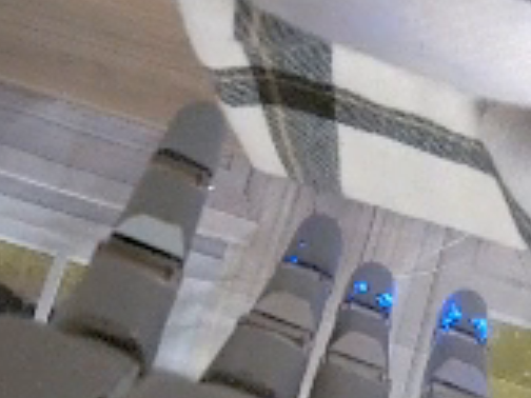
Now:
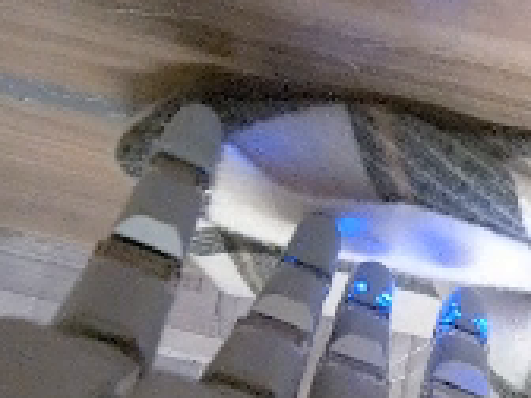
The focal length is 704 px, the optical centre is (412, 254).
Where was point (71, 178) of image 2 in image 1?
[102, 11]
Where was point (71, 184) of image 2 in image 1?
[102, 21]
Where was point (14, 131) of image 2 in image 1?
out of view
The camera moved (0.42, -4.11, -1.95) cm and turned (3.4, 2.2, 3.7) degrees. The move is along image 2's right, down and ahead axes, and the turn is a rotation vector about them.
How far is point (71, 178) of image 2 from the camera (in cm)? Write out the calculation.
Match in image 1: (102, 11)
Lens distortion: small, but non-square pixels can throw off triangulation
Depth ≈ 35.5 cm
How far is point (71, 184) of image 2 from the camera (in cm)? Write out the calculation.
Match in image 1: (102, 21)
Lens distortion: small, but non-square pixels can throw off triangulation
Depth ≈ 36.6 cm
